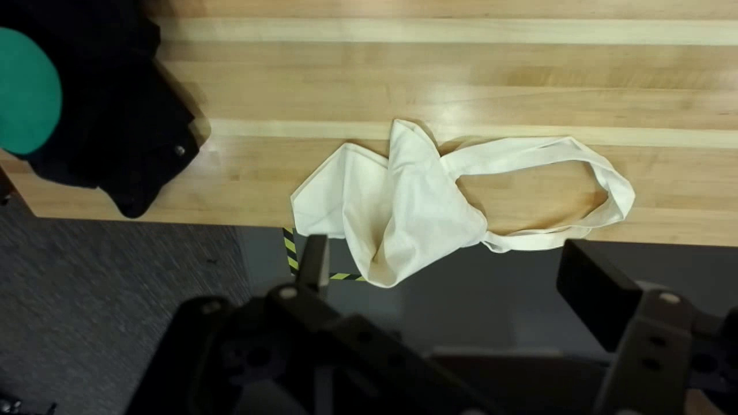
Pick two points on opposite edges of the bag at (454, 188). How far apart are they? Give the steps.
Real size: about 44.1 cm
Opposite edges: (295, 226), (598, 154)
Size in the image = sqrt((598 - 295)^2 + (226 - 154)^2) = 311 px
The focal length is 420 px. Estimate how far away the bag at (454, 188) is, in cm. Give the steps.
Distance = focal length * real size / size in the image = 420 * 44.1 / 311 = 59.6 cm
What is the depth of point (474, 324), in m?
2.310
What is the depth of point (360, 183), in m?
0.595
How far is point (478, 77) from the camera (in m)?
0.512
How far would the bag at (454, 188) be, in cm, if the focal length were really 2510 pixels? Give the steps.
Distance = focal length * real size / size in the image = 2510 * 44.1 / 311 = 355.9 cm
